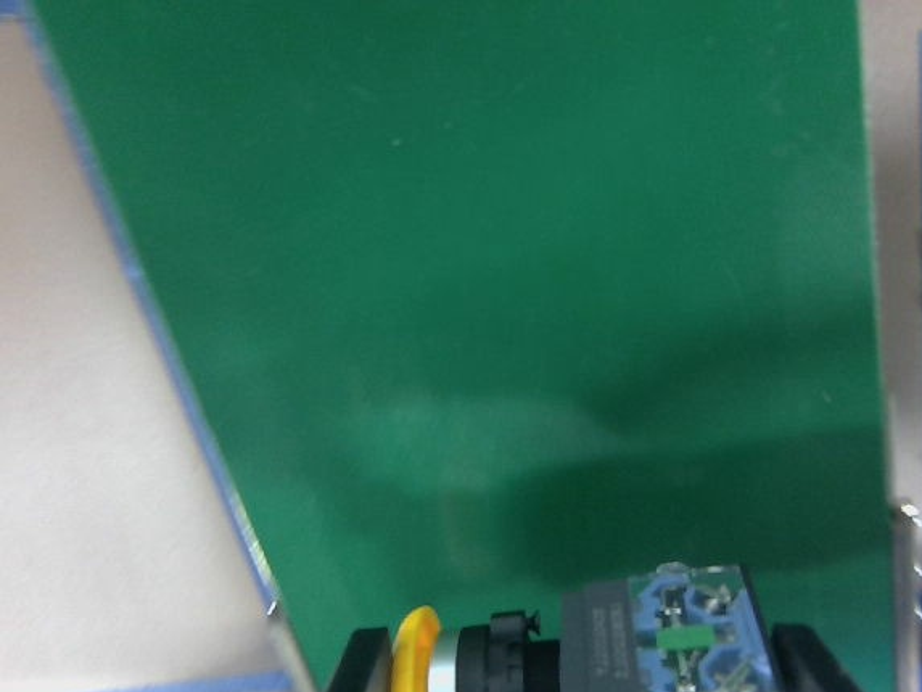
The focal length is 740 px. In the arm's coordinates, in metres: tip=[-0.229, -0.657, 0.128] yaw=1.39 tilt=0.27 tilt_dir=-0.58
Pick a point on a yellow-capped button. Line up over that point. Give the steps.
Yellow-capped button: pixel (642, 644)
Where the gripper would land: (576, 656)
Gap right in the image ≈ 0.013 m
Gap up in the image ≈ 0.015 m
Image right, in the arm's axes = (cos(yaw), sin(yaw)) = (cos(1.39), sin(1.39)) = (0.180, 0.984)
Image up, in the arm's axes = (-sin(yaw), cos(yaw)) = (-0.984, 0.180)
Move = gap right * image right + gap up * image up = 0.013 * (0.180, 0.984) + 0.015 * (-0.984, 0.180) = (-0.012, 0.015) m
New position = tip + move = (-0.229, -0.657) + (-0.012, 0.015) = (-0.241, -0.642) m
Distance to move = sqrt((-0.012)^2 + 0.015^2) = 0.019 m
Already lined up (within 0.02 m)? 0.019 < 0.02, so yes
